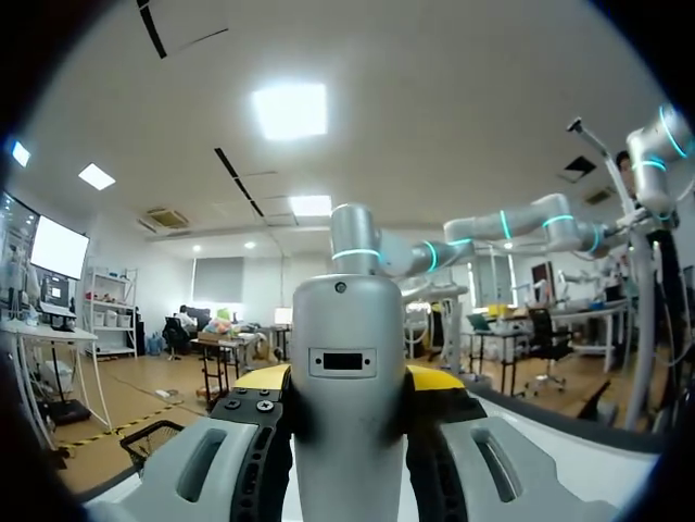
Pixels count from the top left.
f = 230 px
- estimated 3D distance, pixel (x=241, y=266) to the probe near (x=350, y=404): 5.71 metres
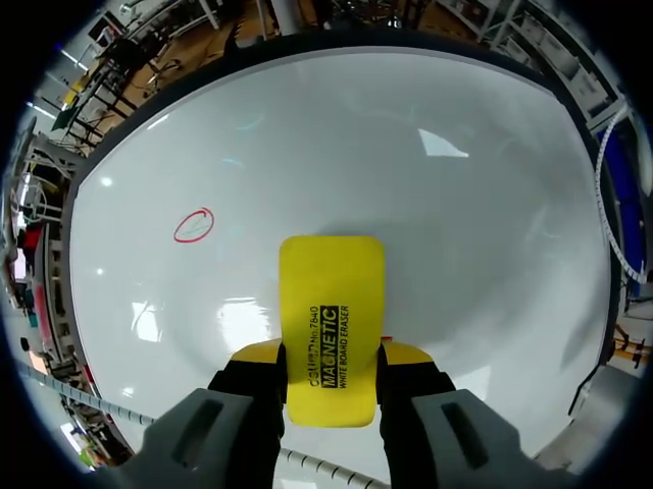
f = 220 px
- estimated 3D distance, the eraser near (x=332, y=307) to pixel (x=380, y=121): 0.13 metres
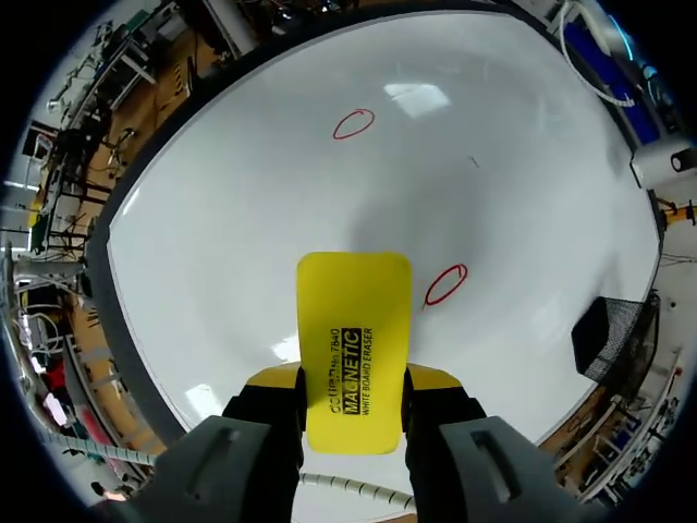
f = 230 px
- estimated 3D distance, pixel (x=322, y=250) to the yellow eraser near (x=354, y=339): 0.10 metres
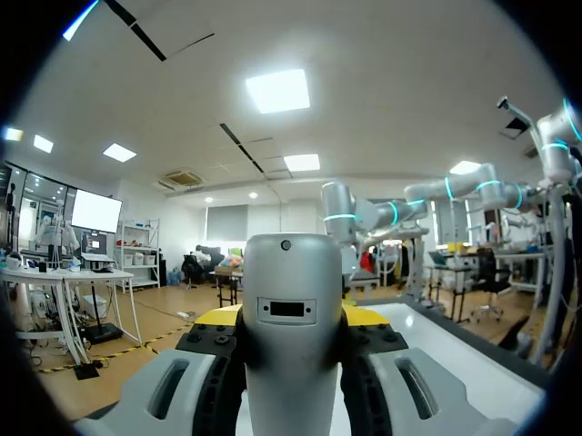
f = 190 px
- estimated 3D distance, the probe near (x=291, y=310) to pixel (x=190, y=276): 5.42 metres
